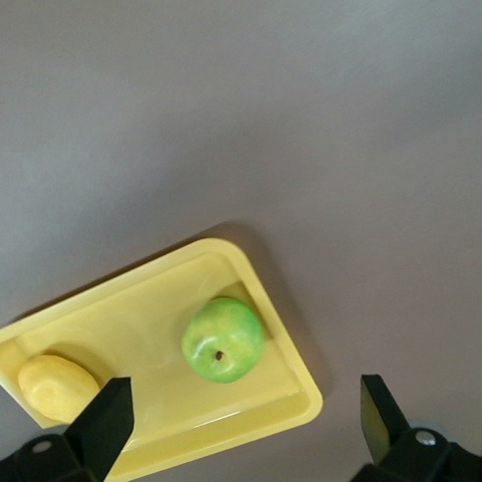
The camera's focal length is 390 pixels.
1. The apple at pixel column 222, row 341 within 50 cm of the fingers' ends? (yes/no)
Yes.
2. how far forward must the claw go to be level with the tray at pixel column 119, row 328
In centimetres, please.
27.7 cm.
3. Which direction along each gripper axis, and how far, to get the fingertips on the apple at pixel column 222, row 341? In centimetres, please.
Left 3.5 cm, down 5.8 cm, forward 20.1 cm.
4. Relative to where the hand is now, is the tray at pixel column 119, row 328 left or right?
Left.
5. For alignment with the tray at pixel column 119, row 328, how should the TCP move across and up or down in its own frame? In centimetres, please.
Left 16.2 cm, down 7.2 cm.
